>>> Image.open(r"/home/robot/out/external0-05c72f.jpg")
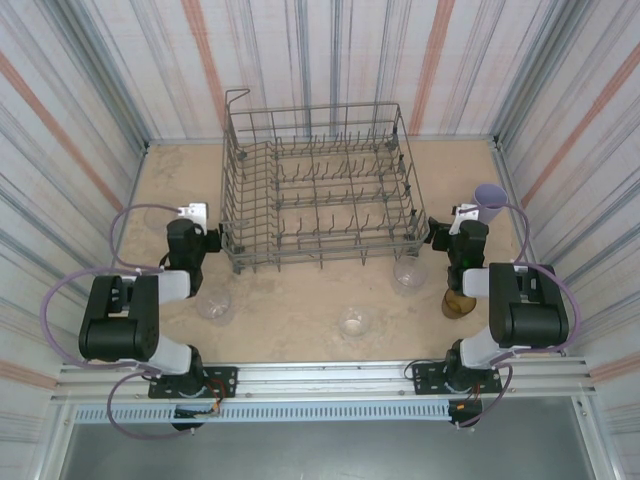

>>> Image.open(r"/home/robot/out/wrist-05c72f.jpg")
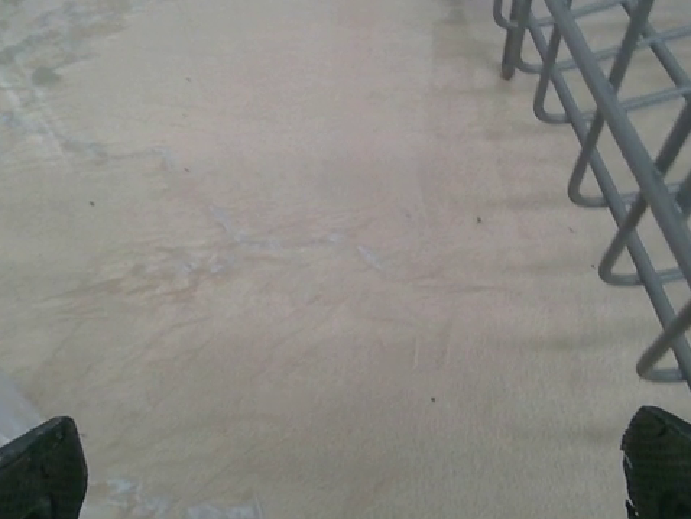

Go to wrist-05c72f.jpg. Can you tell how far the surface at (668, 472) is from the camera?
8.2 cm
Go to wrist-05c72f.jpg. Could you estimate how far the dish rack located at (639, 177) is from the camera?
12.1 cm
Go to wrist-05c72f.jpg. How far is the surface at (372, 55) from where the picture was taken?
28.8 cm
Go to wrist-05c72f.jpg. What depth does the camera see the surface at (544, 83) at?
25.3 cm
